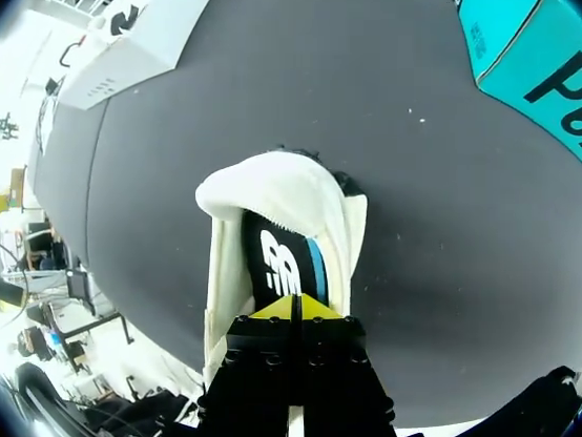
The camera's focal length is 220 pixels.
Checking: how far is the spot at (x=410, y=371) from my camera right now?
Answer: Its depth is about 6.4 inches.
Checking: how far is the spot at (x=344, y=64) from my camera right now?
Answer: Its depth is about 6.7 inches.
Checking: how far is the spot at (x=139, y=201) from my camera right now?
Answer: Its depth is about 9.7 inches.
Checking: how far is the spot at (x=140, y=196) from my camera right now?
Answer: Its depth is about 9.7 inches.
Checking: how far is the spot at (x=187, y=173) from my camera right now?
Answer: Its depth is about 8.7 inches.
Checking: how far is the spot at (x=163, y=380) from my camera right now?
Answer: Its depth is about 55.0 inches.
